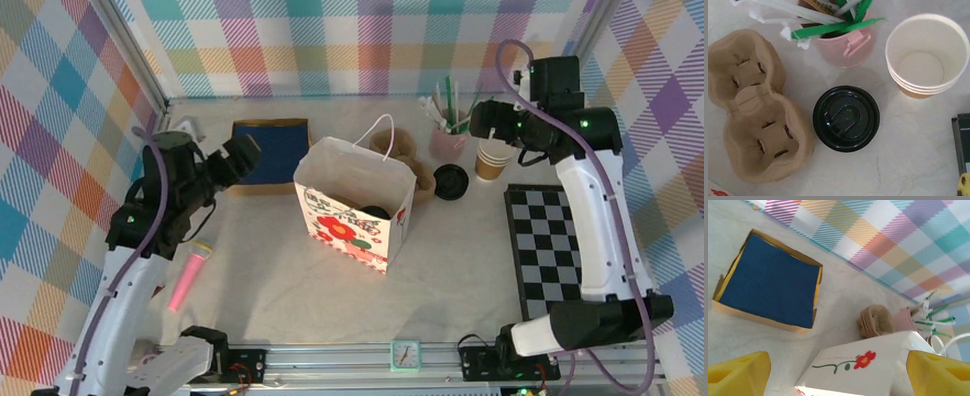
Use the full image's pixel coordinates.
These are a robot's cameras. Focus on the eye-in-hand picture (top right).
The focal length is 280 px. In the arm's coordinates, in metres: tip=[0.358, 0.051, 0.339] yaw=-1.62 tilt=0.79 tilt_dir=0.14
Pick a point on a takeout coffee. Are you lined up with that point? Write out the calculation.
Takeout coffee: at (846, 118)
Spot straight below the gripper: (873, 177)
Error right in the image ~ -0.033 m
Error up in the image ~ 0.079 m
Image right, in the arm's axes = (cos(yaw), sin(yaw)) = (cos(-1.62), sin(-1.62)) = (-0.049, -0.999)
Image up, in the arm's axes = (-sin(yaw), cos(yaw)) = (0.999, -0.049)
Move = error right * image right + error up * image up = -0.033 * (-0.049, -0.999) + 0.079 * (0.999, -0.049) = (0.081, 0.029) m
Goal = tip + move = (0.358, 0.051) + (0.081, 0.029) = (0.439, 0.080) m
Distance to move = sqrt(0.081**2 + 0.029**2) = 0.086 m
Lined up (within 0.02 m)? 0.086 >= 0.02, so no
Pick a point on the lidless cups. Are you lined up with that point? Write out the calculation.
Lidless cups: at (927, 55)
Spot straight below the gripper: (873, 177)
Error right in the image ~ 0.085 m
Error up in the image ~ 0.161 m
Image right, in the arm's axes = (cos(yaw), sin(yaw)) = (cos(-1.62), sin(-1.62)) = (-0.049, -0.999)
Image up, in the arm's axes = (-sin(yaw), cos(yaw)) = (0.999, -0.049)
Move = error right * image right + error up * image up = 0.085 * (-0.049, -0.999) + 0.161 * (0.999, -0.049) = (0.157, -0.093) m
Goal = tip + move = (0.358, 0.051) + (0.157, -0.093) = (0.515, -0.042) m
Distance to move = sqrt(0.157**2 + (-0.093)**2) = 0.182 m
Lined up (within 0.02 m)? 0.182 >= 0.02, so no
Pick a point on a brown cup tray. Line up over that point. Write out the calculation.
Brown cup tray: at (758, 117)
Spot straight below the gripper: (873, 177)
Error right in the image ~ -0.149 m
Error up in the image ~ 0.079 m
Image right, in the arm's axes = (cos(yaw), sin(yaw)) = (cos(-1.62), sin(-1.62)) = (-0.049, -0.999)
Image up, in the arm's axes = (-sin(yaw), cos(yaw)) = (0.999, -0.049)
Move = error right * image right + error up * image up = -0.149 * (-0.049, -0.999) + 0.079 * (0.999, -0.049) = (0.086, 0.145) m
Goal = tip + move = (0.358, 0.051) + (0.086, 0.145) = (0.444, 0.196) m
Distance to move = sqrt(0.086**2 + 0.145**2) = 0.169 m
Already lined up (within 0.02 m)? 0.169 >= 0.02, so no
